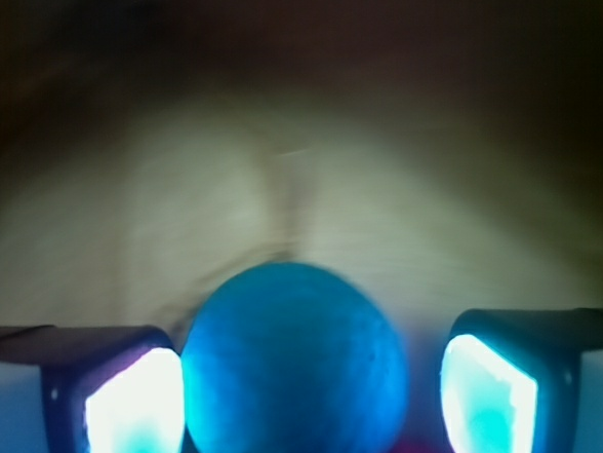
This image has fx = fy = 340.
1. How far is the point at (65, 174) from where the picture was taken?
10.1 cm
2. Give me the range from the camera to the point at (538, 259).
9.4 cm
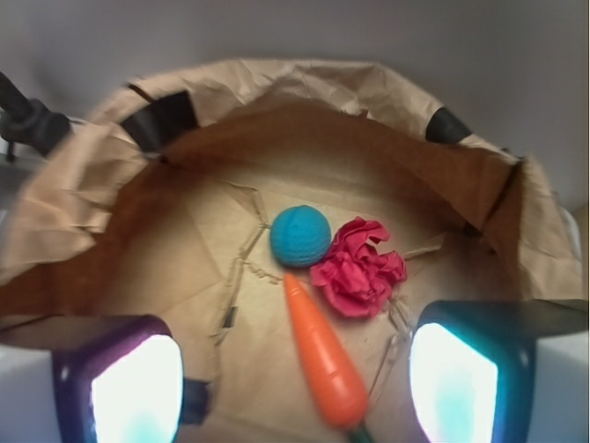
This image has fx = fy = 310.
3. How far is the point at (357, 250) from where the picture was taken?
20.4 cm
4. Give me the range from the camera to the point at (93, 192).
16.2 cm
